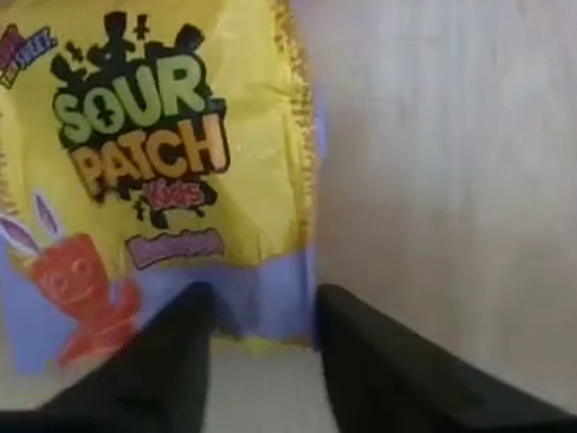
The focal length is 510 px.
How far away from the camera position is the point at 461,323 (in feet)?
0.36

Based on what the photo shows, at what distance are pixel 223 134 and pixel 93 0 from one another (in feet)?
0.12

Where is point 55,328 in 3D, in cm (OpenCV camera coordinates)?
(-5.0, 2.4, 10.4)

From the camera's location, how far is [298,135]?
0.304 feet

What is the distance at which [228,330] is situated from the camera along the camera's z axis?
3.91 inches

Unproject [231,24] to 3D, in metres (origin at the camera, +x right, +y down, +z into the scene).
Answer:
(-0.010, -0.033, 0.086)

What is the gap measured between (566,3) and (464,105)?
25 millimetres

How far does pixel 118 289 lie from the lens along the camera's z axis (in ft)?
0.33

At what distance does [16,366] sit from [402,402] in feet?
0.28

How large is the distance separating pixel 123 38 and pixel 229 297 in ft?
0.17

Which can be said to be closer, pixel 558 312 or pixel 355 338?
pixel 355 338

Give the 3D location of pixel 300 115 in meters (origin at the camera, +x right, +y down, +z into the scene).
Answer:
(0.002, -0.018, 0.093)

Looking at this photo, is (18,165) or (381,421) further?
(18,165)

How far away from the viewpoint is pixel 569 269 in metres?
0.11

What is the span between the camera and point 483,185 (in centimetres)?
10.5

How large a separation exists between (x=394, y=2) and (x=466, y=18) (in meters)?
0.01

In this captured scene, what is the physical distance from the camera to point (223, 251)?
0.09 metres

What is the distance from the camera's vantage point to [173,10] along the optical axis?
8.7 centimetres

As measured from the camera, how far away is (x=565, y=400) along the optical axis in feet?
0.37

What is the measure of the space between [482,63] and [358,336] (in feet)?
0.19

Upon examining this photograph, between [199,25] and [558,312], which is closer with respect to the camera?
[199,25]
